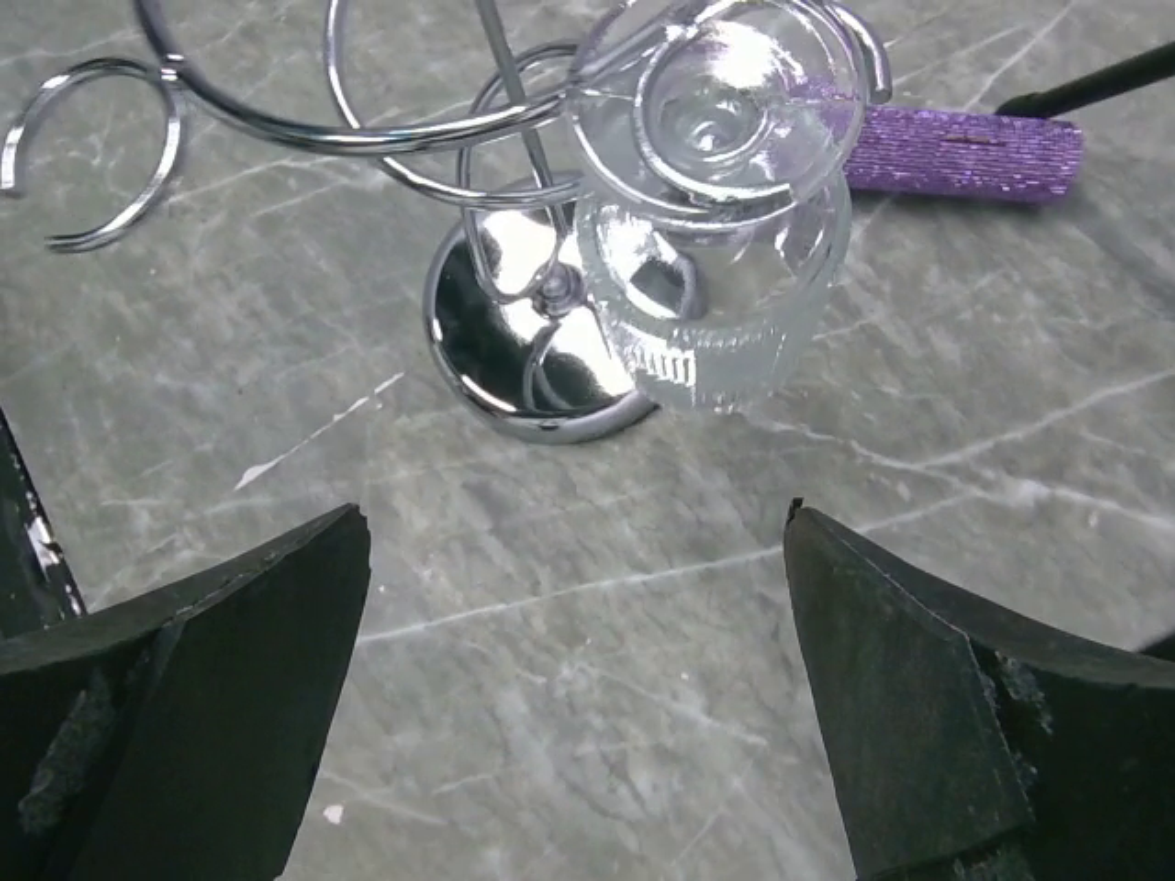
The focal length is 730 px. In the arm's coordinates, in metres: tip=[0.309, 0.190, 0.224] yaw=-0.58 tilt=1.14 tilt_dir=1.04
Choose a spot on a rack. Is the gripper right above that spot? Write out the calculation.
Rack: pixel (487, 322)
Going straight down, the gripper lands at: (649, 584)
Offset right in the image ≈ -0.078 m
Offset up in the image ≈ 0.130 m
Image right, in the arm's axes = (cos(yaw), sin(yaw)) = (cos(-0.58), sin(-0.58)) = (0.836, -0.548)
Image up, in the arm's axes = (-sin(yaw), cos(yaw)) = (0.548, 0.836)
Move = offset right × image right + offset up × image up = -0.078 × (0.836, -0.548) + 0.130 × (0.548, 0.836) = (0.006, 0.151) m
Target = tip + move = (0.309, 0.190) + (0.006, 0.151) = (0.315, 0.341) m
Length of the move = √(0.006² + 0.151²) = 0.151 m
Lined up (within 0.02 m)? 0.151 ≥ 0.02, so no
